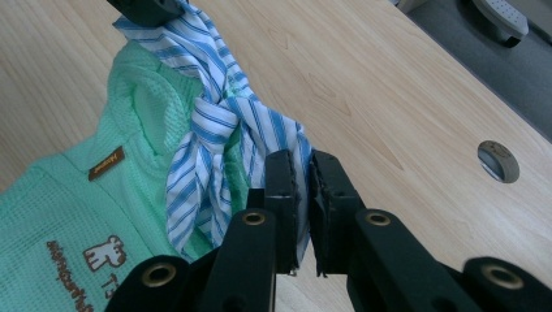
Q1. Give an estimate of the distance between the spot at (396, 26) and the garment at (59, 195).
1: 39 centimeters
2: 22 centimeters
3: 71 centimeters
4: 12 centimeters
A1. 1

Q2. Roughly how far is the grommet at (497, 160) from the scarf at (215, 130) in the actual scene?
1: 52 centimeters
2: 21 centimeters
3: 33 centimeters
A2. 3

Q3. Which has the larger distance to the camera, the garment at (59, 195) or the scarf at (215, 130)?
1: the garment
2: the scarf
A3. 1

Q4. What is the true 3D distance from the spot at (184, 142) to the spot at (274, 239)?
1: 12 centimeters
2: 7 centimeters
A4. 2

Q5. Give the depth of the spot at (496, 228) relative to the camera.
1: 8 centimeters
2: 14 centimeters
3: 26 centimeters
4: 47 centimeters
A5. 3

